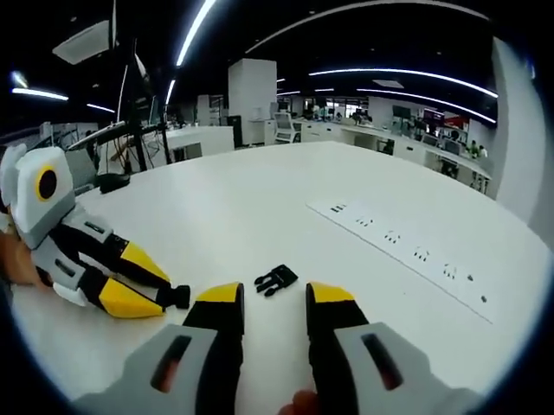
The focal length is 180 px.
Along the viewing direction, how far away is the point at (259, 335) (inches)? Roughly is fine. Answer: Around 4 in.
Tell me the distance from the viewpoint to the long white strip seen at (402, 250). (in inches) Roughly is fine. Answer: Around 6 in.
From where this photo was taken, how far away is the point at (166, 258) (inches)? Roughly is fine. Answer: Around 6 in.
Quick one: depth of the point at (222, 111) (inches)? Roughly is fine. Answer: Around 187 in.
Roughly how far is the point at (222, 111) from the point at (166, 258) in the actual scene (inches)? Roughly is fine. Answer: Around 222 in.
Tell me the distance from the viewpoint to the point at (399, 148). (in inches) Roughly is fine. Answer: Around 63 in.
